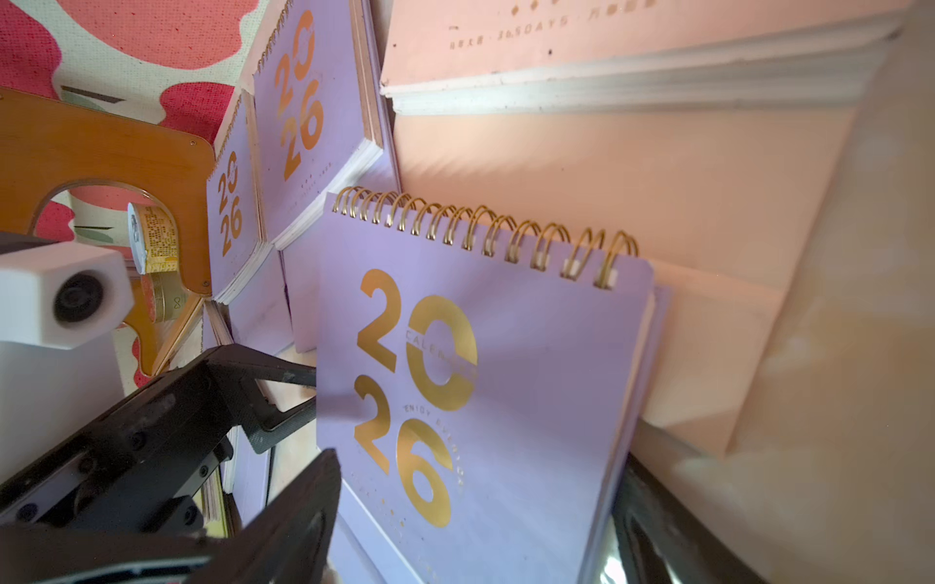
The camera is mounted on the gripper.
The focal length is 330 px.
Prompt: Left/right offset of the lilac cover at (537, 430) with respect to the end effector? [centimeters]
Response: 1.9 centimetres to the right

Prompt: Homework: given the wrist camera view, must the robot's hand move up or down to point directly at the lilac cover at (537, 430)?
1) down 2) up
Response: 2) up

